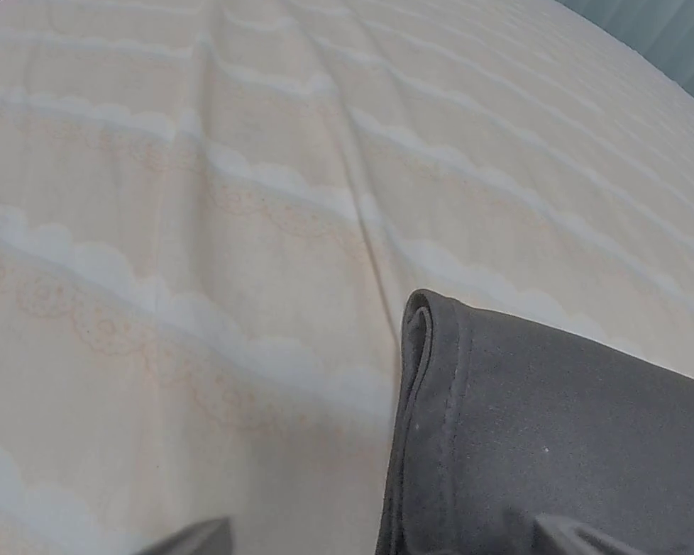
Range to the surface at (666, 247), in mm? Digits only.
226
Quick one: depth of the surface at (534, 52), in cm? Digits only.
39
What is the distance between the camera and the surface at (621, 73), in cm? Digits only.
54
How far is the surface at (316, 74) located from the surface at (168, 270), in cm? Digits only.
16
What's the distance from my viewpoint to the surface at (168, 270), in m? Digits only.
0.13
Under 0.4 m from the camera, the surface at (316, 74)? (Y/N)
Y.
